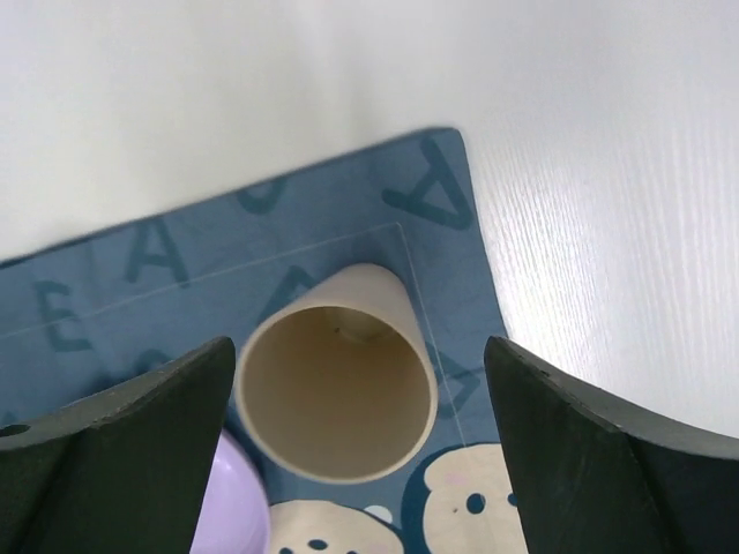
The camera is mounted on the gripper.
How far ahead, along the approach direction, is the cup located at column 337, row 392 from the gripper fingers? To be level with the cup located at column 337, row 392, the gripper must still advance 0.038 meters.
How big is the sideways gap from the hand to the cup located at column 337, row 392, and which way? Measured left/right from the fingertips, the cup located at column 337, row 392 sits 0.014 meters to the left.
